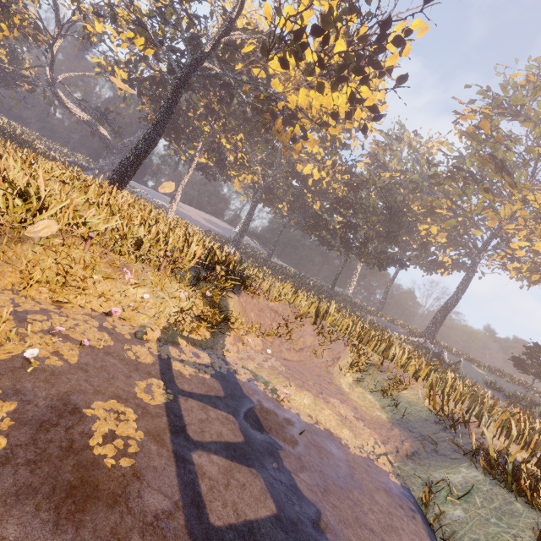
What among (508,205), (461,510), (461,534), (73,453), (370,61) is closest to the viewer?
(73,453)

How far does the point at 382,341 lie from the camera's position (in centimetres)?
1412

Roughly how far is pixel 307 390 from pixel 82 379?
5870 millimetres

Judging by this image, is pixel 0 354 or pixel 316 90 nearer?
pixel 0 354

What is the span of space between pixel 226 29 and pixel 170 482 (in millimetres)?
24385

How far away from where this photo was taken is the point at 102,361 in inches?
189

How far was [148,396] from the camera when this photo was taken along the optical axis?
4.53 metres

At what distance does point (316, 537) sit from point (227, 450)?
5.37 feet

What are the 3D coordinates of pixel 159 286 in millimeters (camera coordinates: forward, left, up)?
(7930, 3259, -483)

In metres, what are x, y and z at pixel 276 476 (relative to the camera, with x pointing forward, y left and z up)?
(4.37, -0.10, -3.32)

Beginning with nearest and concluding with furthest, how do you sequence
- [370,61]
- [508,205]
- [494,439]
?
1. [494,439]
2. [370,61]
3. [508,205]

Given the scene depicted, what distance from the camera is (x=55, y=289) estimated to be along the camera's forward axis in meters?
5.89

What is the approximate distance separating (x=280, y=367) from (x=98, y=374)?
17.7 feet

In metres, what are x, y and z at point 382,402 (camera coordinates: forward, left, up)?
(9.62, -3.99, -4.71)

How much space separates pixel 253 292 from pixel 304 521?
25.9ft

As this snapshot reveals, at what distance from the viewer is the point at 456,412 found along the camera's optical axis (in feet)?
28.7

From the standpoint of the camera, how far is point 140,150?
17.5 meters

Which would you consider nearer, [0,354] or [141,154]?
[0,354]

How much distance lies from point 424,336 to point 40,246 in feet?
130

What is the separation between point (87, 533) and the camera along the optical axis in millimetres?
2428

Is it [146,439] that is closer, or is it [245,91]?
[146,439]

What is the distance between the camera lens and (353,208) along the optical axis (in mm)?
33500

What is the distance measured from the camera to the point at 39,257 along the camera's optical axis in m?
6.32
